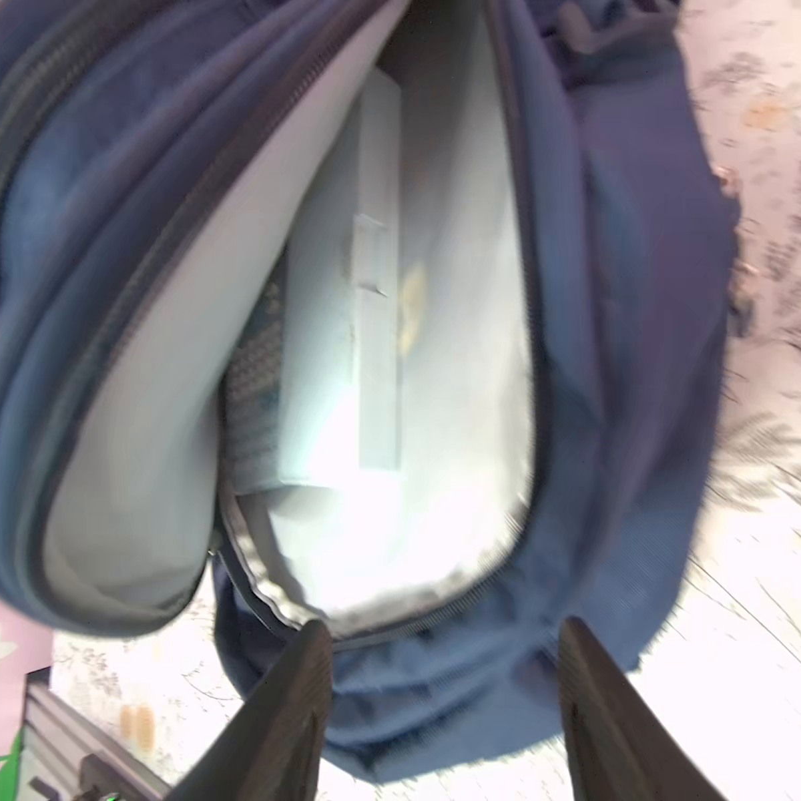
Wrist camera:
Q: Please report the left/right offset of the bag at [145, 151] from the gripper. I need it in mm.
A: 61 left
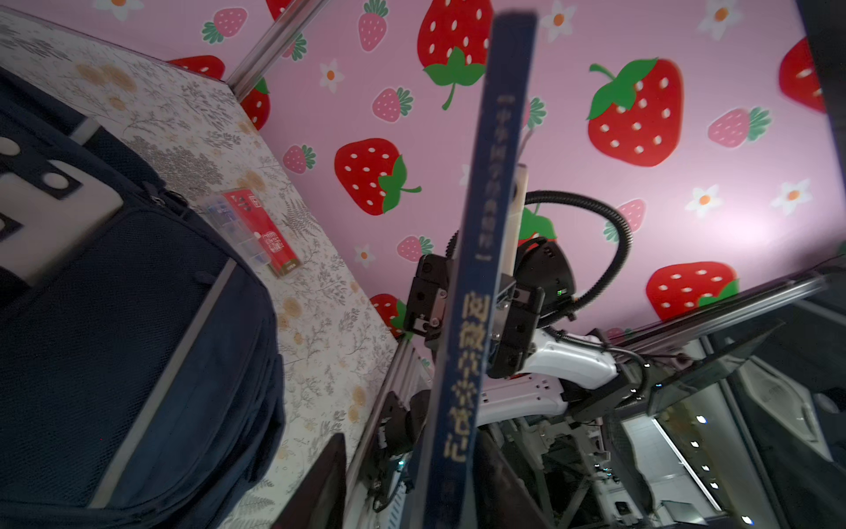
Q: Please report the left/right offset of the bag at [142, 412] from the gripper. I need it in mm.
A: 215 left
